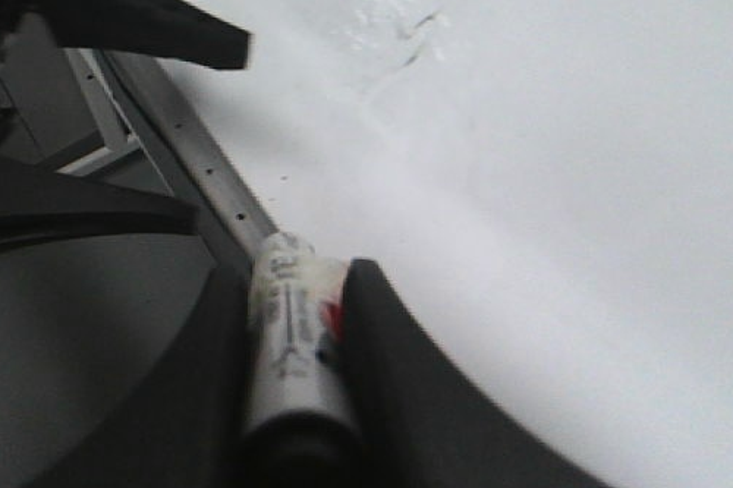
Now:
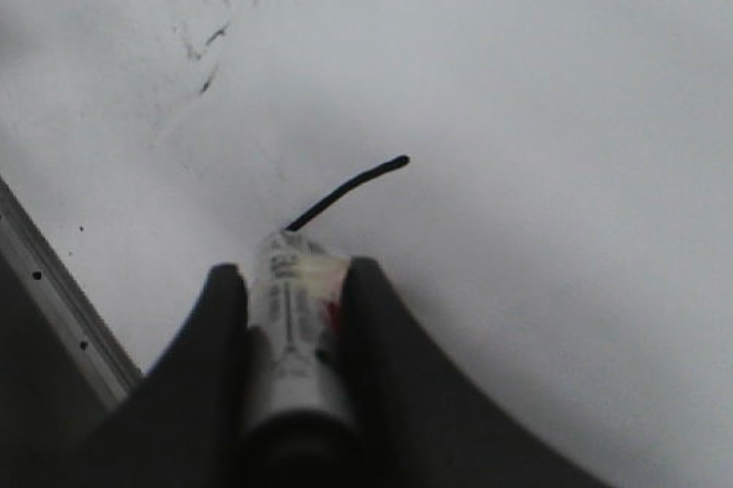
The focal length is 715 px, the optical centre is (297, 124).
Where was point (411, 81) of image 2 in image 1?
[596, 50]
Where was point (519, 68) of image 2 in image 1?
[692, 37]
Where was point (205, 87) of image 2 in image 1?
[411, 60]
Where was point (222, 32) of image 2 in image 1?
[431, 18]
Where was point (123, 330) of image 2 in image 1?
hidden
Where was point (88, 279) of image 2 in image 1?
[286, 219]
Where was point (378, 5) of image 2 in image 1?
out of view
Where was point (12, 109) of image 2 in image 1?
[235, 83]
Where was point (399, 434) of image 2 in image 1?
on the gripper
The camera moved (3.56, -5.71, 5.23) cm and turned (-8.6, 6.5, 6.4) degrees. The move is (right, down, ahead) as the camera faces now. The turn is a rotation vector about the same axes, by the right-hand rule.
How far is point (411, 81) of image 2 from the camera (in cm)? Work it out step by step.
In image 1: (596, 50)
Lens distortion: small
With the camera's turn undone = (596, 50) rotated by (8.6, -6.5, -6.4) degrees = (496, -84)
Shift in y = -84 - 81 = -165 px
Pixels from centre = -84 - 124 = -208 px
Depth = (focal length * move down - pixels from centre * move ahead) / shift = (715 * (-5.71) - (-208) * 5.23) / (-165) = (-4082.65 - (-1087.84)) / (-165) = -2994.81 / (-165) = 18.2 cm
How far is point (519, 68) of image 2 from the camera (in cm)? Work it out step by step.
In image 1: (692, 37)
Lens distortion: small
With the camera's turn undone = (692, 37) rotated by (8.6, -6.5, -6.4) degrees = (586, -106)
Shift in y = -106 - 68 = -174 px
Pixels from centre = -106 - 124 = -230 px
Depth = (focal length * move down - pixels from centre * move ahead) / shift = (715 * (-5.71) - (-230) * 5.23) / (-174) = (-4082.65 - (-1202.9)) / (-174) = -2879.75 / (-174) = 16.6 cm
